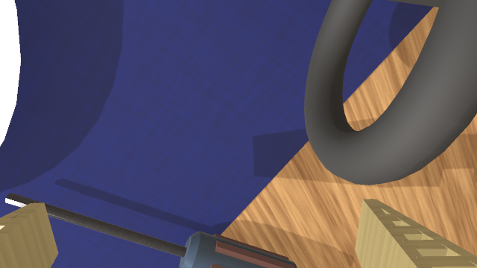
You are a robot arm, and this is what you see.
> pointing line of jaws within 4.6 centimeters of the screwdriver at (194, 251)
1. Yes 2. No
1
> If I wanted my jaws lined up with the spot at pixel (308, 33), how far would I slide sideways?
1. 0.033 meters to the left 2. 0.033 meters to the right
2
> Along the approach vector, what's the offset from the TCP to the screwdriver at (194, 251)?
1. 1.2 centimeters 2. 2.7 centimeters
2
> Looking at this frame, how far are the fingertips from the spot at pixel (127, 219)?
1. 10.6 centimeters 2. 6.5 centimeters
2
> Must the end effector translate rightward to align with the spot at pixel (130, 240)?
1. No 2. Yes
1
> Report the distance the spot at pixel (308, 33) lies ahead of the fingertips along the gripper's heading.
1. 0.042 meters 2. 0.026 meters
1
